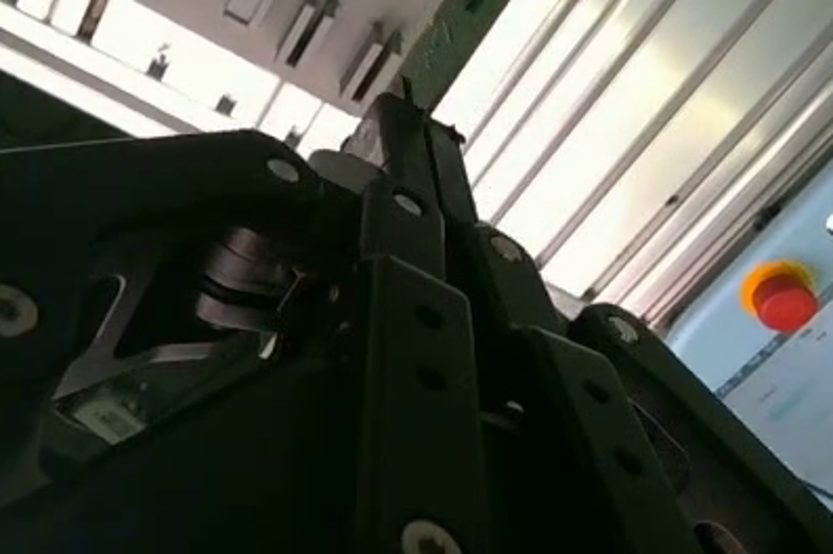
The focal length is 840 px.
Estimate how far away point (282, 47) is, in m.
0.40
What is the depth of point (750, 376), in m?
0.47
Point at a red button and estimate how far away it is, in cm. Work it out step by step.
Location: (783, 299)
Edges: (763, 281), (806, 324)
Size in the image = sqrt((806 - 763)^2 + (324 - 281)^2) = 61 px
Actual size: about 3.1 cm
Depth = focal length * actual size / size in the image = 840 * 3.1 / 61 = 42.7 cm
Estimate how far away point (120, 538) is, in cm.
6.3
